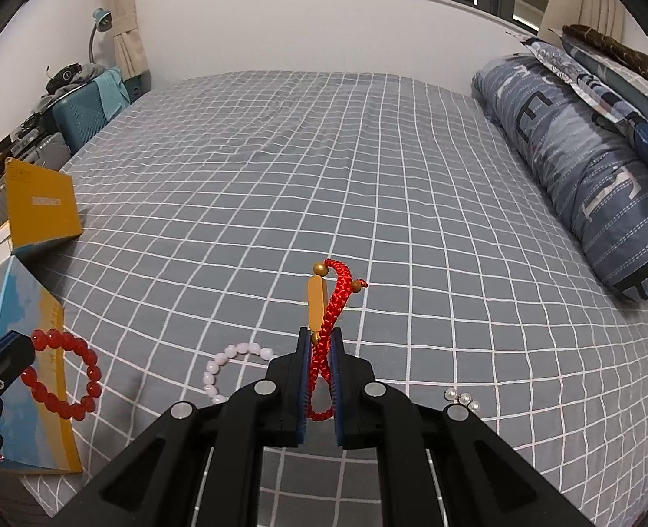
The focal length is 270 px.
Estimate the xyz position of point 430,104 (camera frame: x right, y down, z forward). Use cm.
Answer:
(33.4, -50.4, 68.7)

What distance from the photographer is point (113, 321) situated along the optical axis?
23.7 cm

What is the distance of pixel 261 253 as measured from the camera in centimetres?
31.8

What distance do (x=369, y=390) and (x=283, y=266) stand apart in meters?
0.24

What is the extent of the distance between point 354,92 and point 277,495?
3.059 ft

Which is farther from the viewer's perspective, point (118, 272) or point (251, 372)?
point (118, 272)

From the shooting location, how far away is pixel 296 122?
1.989ft

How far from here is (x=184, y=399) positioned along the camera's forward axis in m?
0.20

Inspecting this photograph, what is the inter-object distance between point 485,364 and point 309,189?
0.35m

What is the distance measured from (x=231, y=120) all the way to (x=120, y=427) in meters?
0.72

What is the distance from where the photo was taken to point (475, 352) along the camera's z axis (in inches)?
9.18

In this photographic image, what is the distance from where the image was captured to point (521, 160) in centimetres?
56.7

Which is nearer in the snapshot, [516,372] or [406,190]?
[516,372]

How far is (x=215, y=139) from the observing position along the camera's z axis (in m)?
0.56

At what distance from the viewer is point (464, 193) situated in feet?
1.44

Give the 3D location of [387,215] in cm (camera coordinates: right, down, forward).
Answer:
(9.4, -7.1, 38.2)

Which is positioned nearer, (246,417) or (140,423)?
(246,417)
